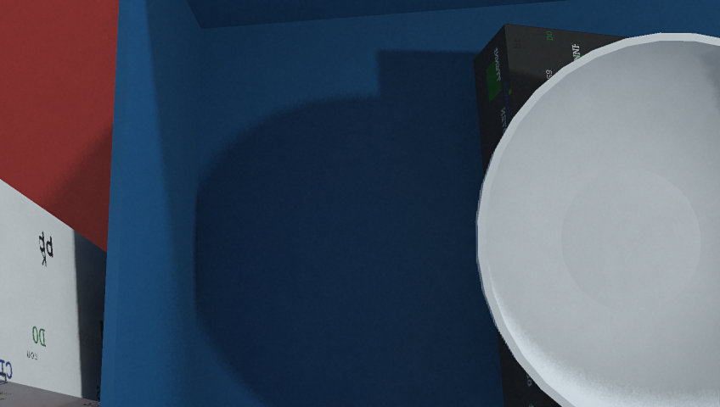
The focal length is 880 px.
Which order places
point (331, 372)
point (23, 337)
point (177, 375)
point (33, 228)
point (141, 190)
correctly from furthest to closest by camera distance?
1. point (331, 372)
2. point (177, 375)
3. point (141, 190)
4. point (33, 228)
5. point (23, 337)

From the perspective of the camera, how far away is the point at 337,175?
1.537 ft

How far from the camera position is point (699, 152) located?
0.379 metres

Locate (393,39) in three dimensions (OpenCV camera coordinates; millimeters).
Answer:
(19, -92, 490)

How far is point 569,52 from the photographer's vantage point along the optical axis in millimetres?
419

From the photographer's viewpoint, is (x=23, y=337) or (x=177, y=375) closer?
(x=23, y=337)

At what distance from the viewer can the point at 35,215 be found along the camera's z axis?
0.323 m

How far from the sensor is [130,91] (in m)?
0.368

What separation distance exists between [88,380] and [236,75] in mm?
207

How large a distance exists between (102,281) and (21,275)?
82 millimetres

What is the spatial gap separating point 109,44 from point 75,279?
0.200m

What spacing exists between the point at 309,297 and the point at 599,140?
0.166 metres

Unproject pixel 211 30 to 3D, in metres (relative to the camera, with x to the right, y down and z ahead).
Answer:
(-0.084, -0.099, 0.501)

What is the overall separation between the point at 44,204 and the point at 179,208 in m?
0.097

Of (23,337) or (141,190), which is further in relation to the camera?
(141,190)

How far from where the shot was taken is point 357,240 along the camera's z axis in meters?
0.457

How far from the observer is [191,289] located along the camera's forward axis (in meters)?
0.445

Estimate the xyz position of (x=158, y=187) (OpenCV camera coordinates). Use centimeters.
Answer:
(-9.2, -0.7, 39.9)

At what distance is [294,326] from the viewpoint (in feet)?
1.464

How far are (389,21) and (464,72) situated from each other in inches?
2.06

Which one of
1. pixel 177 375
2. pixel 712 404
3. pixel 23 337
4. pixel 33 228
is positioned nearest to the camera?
pixel 23 337

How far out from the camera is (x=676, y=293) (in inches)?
14.95

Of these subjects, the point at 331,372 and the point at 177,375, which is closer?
the point at 177,375
